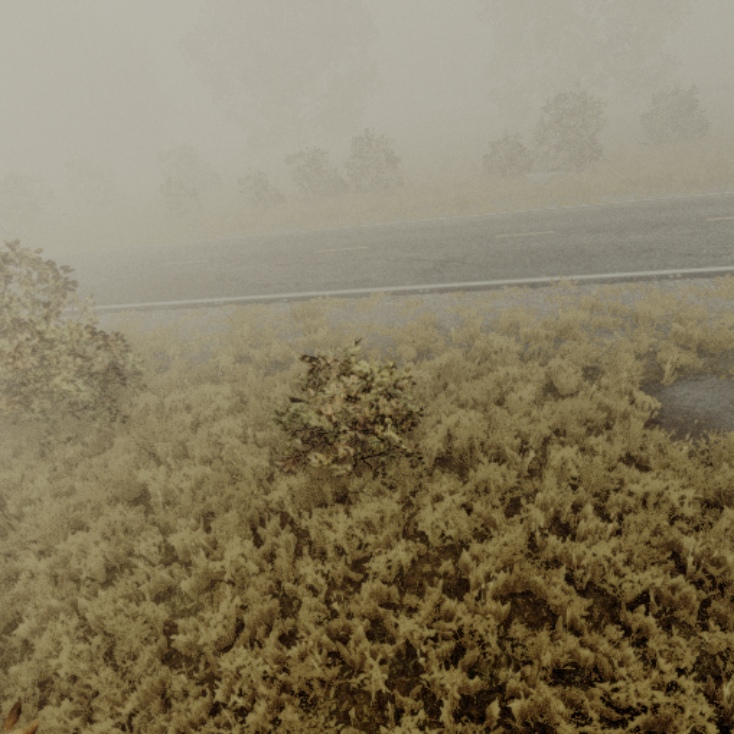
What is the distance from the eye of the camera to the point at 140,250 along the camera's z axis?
19649 millimetres

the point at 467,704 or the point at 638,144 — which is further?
the point at 638,144

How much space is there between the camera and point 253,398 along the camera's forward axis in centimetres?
754

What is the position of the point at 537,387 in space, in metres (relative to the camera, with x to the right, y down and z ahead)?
(2.93, 0.38, 8.20)

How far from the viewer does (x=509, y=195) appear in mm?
22011

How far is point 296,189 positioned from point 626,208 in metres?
18.3

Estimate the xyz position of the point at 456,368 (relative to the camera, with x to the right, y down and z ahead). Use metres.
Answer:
(1.61, 0.05, 8.57)

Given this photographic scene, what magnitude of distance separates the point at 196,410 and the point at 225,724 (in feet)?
17.9

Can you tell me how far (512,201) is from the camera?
2046cm

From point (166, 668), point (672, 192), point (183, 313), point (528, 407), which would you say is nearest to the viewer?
point (166, 668)

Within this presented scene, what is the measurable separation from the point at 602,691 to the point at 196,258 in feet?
55.7

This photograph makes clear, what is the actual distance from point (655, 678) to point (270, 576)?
3.85m

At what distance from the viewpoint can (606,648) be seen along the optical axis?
14.2ft

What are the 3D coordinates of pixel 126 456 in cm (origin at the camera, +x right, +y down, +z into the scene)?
(-396, 147, 726)

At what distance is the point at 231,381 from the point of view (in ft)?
31.2

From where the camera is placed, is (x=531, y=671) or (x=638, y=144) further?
(x=638, y=144)

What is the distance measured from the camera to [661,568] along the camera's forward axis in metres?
4.95

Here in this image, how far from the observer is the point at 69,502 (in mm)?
6577

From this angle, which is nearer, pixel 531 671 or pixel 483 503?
pixel 531 671

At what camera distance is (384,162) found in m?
25.4

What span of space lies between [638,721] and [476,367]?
591 centimetres

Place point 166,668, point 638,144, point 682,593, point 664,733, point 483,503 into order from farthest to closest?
1. point 638,144
2. point 483,503
3. point 682,593
4. point 166,668
5. point 664,733
